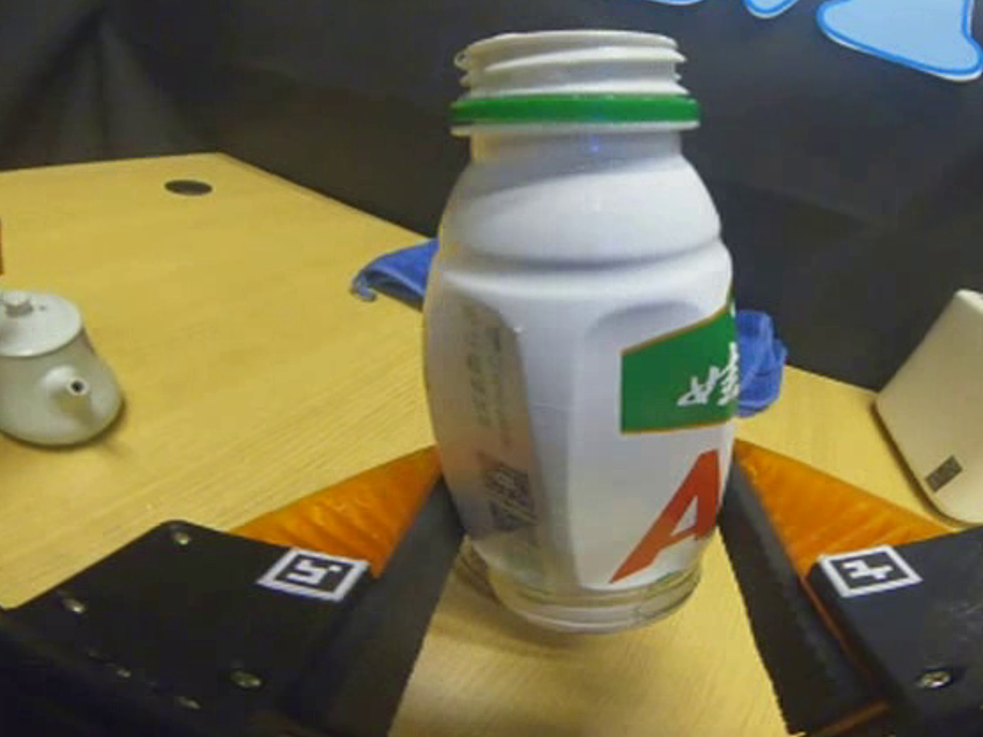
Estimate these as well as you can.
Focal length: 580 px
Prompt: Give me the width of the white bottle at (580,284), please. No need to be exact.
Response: approx. 5 centimetres

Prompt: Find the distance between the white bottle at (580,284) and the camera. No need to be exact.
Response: approx. 8 centimetres

